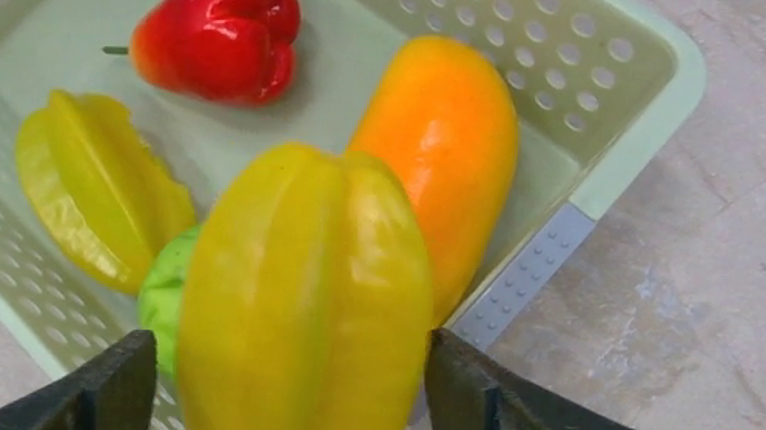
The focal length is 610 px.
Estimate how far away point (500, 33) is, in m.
0.235
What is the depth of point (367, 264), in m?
0.124
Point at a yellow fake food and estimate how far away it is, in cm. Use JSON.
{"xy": [305, 321], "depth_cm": 12.1}
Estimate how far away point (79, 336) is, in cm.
22.5
